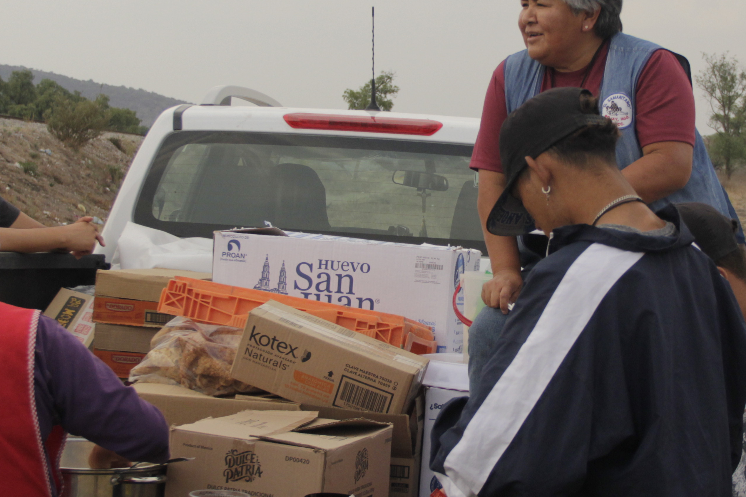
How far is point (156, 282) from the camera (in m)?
3.508
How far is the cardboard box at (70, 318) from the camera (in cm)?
362.5
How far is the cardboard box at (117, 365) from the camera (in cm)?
354.1
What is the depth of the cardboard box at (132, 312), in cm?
352.7
